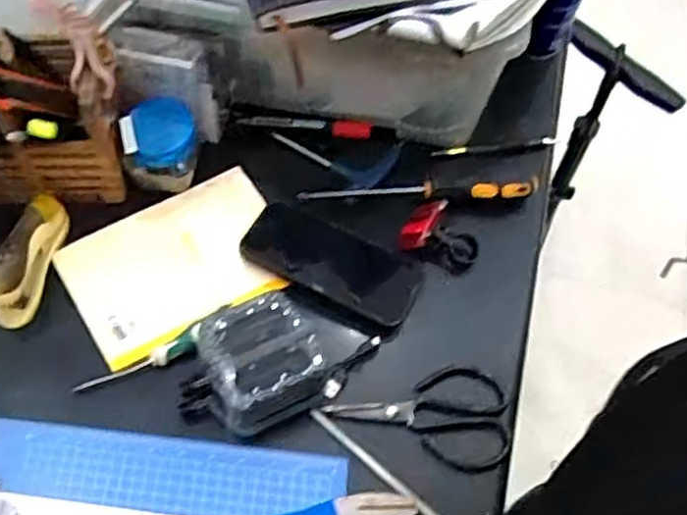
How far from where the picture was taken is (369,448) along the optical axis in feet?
1.86

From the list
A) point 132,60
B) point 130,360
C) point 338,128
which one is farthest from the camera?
point 338,128

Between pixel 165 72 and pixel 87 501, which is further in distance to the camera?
pixel 165 72

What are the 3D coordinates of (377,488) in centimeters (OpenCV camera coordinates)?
(2.7, 18.7, 54.3)

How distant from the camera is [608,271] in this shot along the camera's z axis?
2041 mm

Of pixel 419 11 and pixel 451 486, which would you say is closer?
pixel 451 486

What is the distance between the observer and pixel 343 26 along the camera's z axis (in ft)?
1.96

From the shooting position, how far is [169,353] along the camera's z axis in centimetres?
58.5

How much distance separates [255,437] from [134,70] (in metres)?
0.36

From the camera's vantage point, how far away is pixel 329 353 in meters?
0.58

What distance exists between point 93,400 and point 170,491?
10.6 cm

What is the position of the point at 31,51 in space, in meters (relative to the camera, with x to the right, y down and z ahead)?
(-0.278, -0.180, 0.619)

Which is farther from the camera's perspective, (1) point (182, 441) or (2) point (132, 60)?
(2) point (132, 60)

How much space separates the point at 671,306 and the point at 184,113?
5.209 ft

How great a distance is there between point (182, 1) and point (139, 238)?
0.708ft

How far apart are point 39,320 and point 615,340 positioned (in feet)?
5.28

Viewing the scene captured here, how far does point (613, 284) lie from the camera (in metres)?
2.00

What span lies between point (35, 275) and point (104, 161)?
0.399ft

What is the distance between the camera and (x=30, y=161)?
2.032 feet

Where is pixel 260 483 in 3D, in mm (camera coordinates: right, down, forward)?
(-68, 184, 536)

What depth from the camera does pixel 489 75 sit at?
2.289 feet

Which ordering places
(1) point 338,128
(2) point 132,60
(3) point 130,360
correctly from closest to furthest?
(3) point 130,360 → (2) point 132,60 → (1) point 338,128

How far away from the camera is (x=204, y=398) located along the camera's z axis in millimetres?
550
